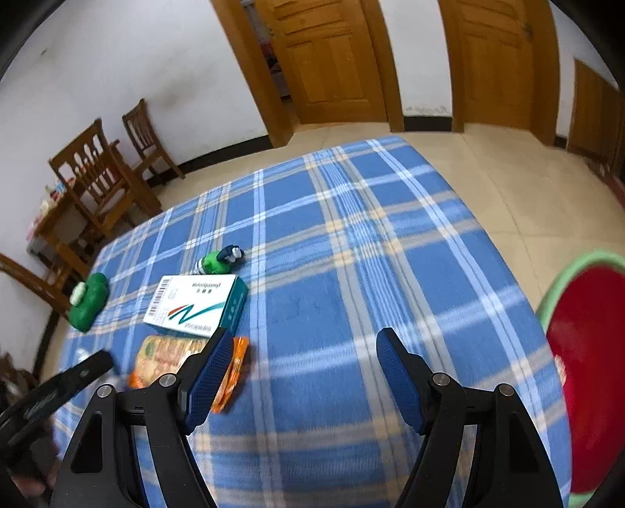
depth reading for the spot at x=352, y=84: 1383 millimetres
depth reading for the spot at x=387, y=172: 221 millimetres
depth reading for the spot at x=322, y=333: 142 millimetres
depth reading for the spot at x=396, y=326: 131 millimetres
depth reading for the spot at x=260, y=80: 1281 millimetres
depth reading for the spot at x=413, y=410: 65 millimetres
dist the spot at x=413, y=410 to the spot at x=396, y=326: 69 millimetres
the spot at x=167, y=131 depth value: 1611 millimetres
